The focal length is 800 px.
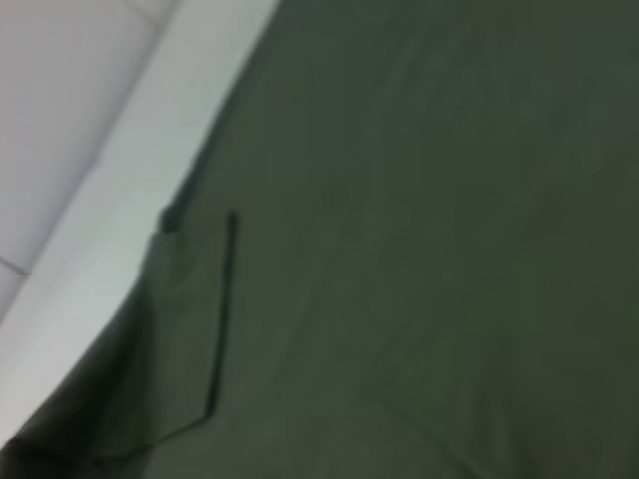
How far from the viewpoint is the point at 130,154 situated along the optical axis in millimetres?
916

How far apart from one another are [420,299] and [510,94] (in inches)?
4.90

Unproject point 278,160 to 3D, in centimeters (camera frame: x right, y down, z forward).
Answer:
(-3.1, -5.9, 60.4)

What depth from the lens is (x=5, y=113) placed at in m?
0.970

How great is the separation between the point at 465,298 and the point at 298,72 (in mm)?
353

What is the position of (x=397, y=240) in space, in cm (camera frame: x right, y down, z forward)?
(4.2, 0.0, 43.5)

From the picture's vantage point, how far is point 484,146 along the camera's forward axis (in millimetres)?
424

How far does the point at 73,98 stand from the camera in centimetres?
102.6

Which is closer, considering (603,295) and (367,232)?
(603,295)

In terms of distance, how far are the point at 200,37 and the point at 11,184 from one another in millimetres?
290

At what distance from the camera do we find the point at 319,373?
16.58 inches

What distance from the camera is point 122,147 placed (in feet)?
3.130

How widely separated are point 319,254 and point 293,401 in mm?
99

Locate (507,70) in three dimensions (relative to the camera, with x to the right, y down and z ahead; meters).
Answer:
(0.103, -0.092, 0.448)

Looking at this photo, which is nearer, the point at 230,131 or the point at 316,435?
the point at 316,435

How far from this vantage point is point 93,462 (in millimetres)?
553

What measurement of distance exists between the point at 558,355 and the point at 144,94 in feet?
2.598

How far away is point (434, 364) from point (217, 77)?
54.2 centimetres

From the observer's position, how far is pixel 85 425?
58.1cm

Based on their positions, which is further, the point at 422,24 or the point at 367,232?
the point at 422,24

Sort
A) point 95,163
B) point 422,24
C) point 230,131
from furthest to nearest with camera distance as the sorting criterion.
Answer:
point 95,163 > point 230,131 > point 422,24

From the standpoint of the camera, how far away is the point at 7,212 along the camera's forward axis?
96.2 centimetres

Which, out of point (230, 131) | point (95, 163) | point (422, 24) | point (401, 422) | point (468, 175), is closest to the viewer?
point (401, 422)
